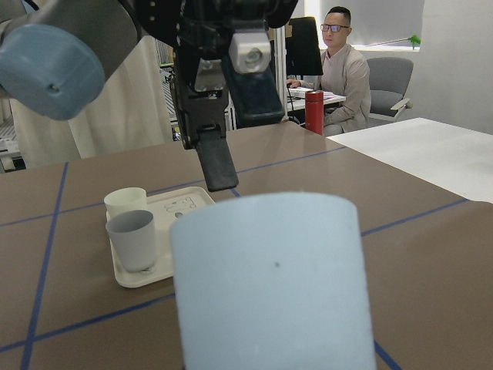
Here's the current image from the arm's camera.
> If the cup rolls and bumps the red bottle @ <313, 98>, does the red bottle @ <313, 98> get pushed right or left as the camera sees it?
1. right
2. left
1
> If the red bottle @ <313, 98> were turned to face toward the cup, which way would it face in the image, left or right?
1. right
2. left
2
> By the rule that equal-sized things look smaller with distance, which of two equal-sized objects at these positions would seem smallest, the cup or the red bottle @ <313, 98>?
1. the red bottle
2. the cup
1
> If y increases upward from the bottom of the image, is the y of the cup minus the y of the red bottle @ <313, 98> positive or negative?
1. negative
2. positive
1
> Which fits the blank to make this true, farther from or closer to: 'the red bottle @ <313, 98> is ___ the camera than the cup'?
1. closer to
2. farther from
2
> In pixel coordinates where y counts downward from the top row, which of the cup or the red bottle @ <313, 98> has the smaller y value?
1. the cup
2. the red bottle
2
